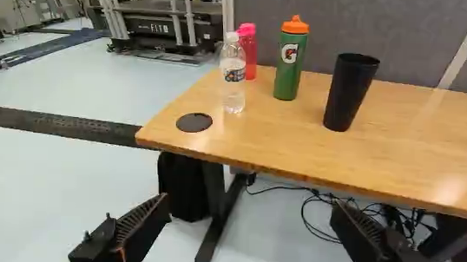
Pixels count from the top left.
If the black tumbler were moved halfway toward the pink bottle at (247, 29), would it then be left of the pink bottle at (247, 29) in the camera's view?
no
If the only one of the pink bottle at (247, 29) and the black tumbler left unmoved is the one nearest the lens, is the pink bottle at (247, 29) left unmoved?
no
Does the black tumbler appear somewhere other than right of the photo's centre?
no
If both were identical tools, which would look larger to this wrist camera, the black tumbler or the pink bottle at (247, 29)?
the black tumbler
